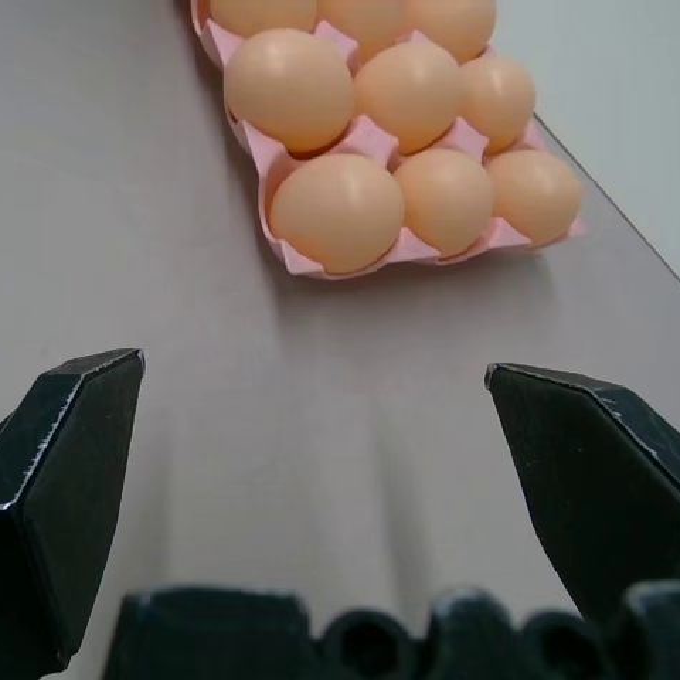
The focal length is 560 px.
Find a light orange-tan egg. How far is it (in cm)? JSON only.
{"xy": [536, 187], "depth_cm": 21.0}
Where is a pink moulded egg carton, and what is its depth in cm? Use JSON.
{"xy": [366, 140], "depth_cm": 20.0}
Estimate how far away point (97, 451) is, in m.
0.077
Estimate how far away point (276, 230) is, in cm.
18.6
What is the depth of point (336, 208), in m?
0.176
